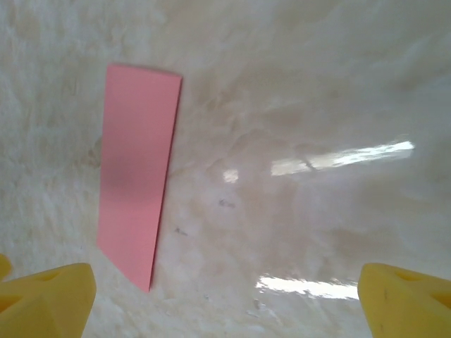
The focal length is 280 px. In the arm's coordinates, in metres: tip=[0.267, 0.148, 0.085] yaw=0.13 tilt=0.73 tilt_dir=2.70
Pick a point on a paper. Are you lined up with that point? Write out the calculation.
Paper: pixel (134, 177)
Spot straight below the gripper: (308, 225)
Gap right in the image ≈ -0.159 m
Gap up in the image ≈ 0.018 m
Image right, in the arm's axes = (cos(yaw), sin(yaw)) = (cos(0.13), sin(0.13)) = (0.992, 0.130)
Image up, in the arm's axes = (-sin(yaw), cos(yaw)) = (-0.130, 0.992)
Move = gap right × image right + gap up × image up = -0.159 × (0.992, 0.130) + 0.018 × (-0.130, 0.992) = (-0.160, -0.003) m
Goal = tip + move = (0.267, 0.148) + (-0.160, -0.003) = (0.107, 0.145) m
Length of the move = √((-0.160)² + (-0.003)²) = 0.160 m
Lined up (within 0.02 m)? 0.160 ≥ 0.02, so no
